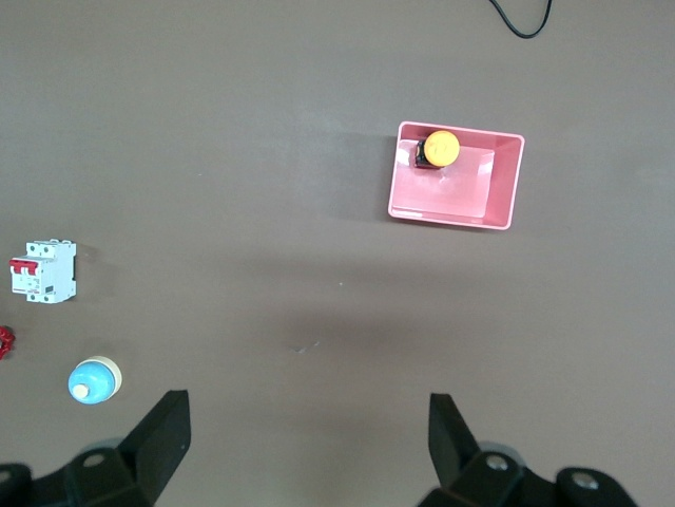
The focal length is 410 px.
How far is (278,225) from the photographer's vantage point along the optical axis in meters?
0.548

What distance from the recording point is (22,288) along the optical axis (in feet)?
1.657

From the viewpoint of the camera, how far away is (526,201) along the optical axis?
1.766ft

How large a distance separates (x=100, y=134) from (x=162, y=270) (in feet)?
0.644

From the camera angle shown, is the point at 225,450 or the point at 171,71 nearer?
the point at 171,71

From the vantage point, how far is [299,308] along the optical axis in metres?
0.564

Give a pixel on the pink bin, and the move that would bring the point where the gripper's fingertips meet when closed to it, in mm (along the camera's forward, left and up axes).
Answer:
(506, 191), offset (324, -210, 136)

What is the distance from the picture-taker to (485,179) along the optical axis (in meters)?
0.533

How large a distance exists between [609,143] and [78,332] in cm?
76.7

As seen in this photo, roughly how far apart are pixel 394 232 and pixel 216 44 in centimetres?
33.3

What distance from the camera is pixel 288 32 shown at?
51.3 cm

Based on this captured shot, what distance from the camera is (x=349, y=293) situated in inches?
22.04

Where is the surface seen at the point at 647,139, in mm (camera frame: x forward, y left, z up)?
(525, -399, 150)

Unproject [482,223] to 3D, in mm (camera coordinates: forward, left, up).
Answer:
(511, -178, 40)

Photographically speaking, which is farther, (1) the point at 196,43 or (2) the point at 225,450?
(2) the point at 225,450

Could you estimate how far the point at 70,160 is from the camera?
54.0cm

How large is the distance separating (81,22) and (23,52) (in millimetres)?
86
